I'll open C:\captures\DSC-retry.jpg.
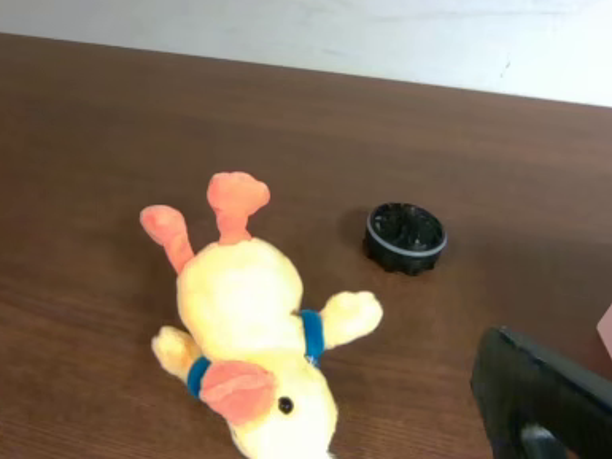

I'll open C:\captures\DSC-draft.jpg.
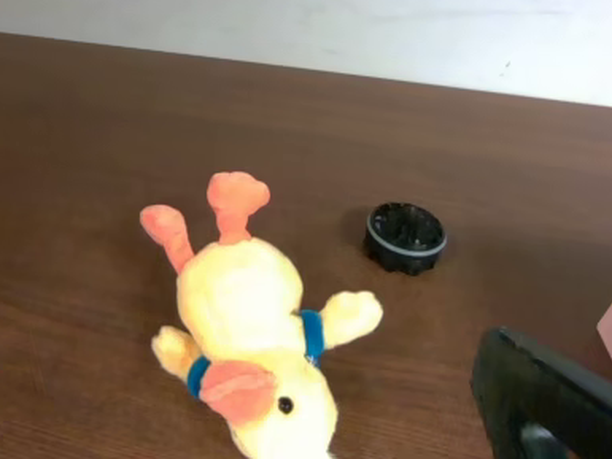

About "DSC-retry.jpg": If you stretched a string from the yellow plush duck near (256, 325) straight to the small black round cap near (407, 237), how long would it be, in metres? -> 0.156 m
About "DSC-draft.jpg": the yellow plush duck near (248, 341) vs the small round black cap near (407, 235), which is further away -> the small round black cap
